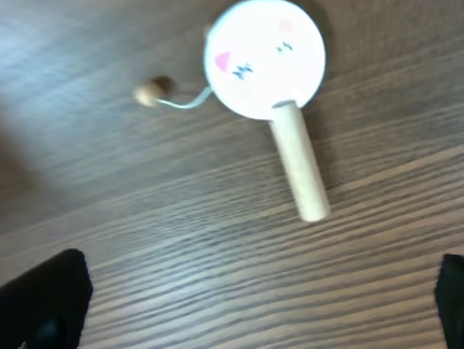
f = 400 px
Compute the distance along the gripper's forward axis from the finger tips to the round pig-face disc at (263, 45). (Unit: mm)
93

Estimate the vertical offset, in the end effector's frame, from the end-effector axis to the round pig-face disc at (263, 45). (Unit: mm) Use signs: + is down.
-32

